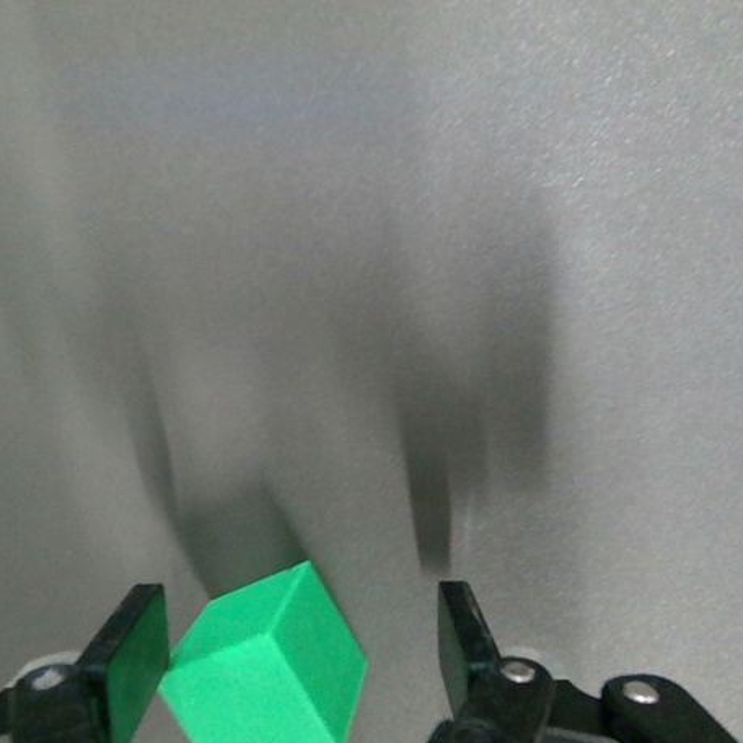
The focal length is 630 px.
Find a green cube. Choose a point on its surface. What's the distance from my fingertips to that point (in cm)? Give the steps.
Where the fingertips would meet: pixel (302, 636), depth ~ 16.4 cm
Green cube: pixel (263, 683), depth ~ 13.8 cm
Forward = object depth - fingertip depth = 13.8 - 16.4 = -2.6 cm
Right of the fingertips ~ -0.7 cm
Down from the fingertips ~ 0.0 cm
Straight-line distance = sqrt(forward**2 + right**2 + down**2) = sqrt((-2.6)**2 + (-0.7)**2 + 0.0**2) = 2.7 cm
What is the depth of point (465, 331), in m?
0.149
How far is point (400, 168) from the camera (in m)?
0.144
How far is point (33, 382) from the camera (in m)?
0.177
